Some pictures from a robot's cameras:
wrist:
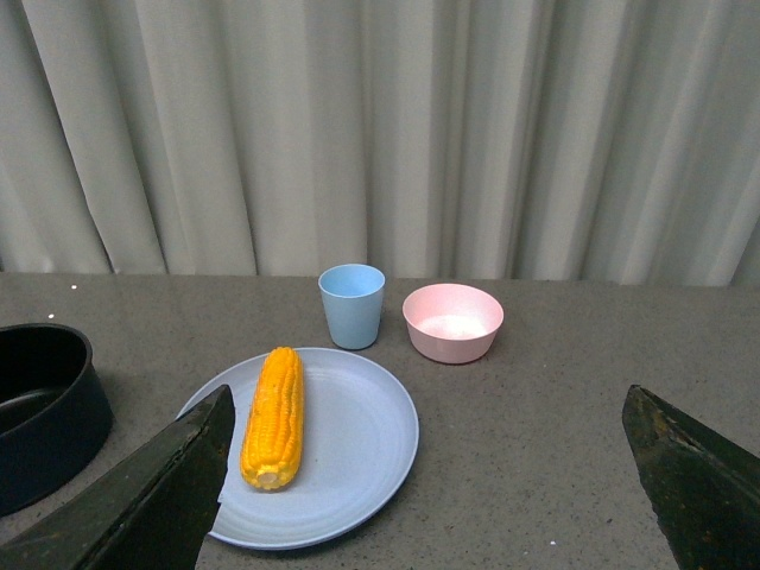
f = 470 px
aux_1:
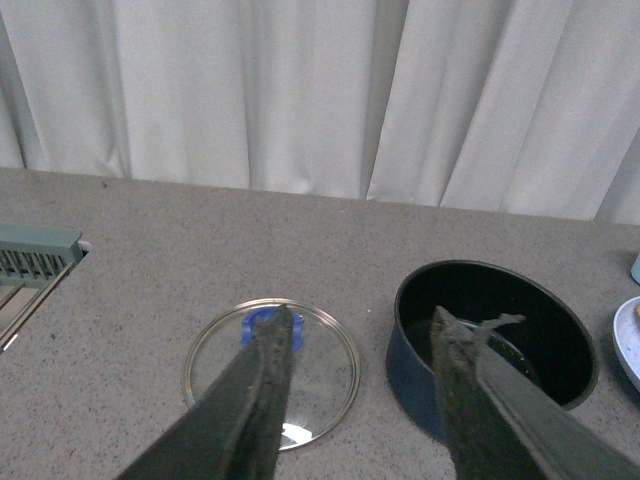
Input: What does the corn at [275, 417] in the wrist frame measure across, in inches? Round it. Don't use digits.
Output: two inches
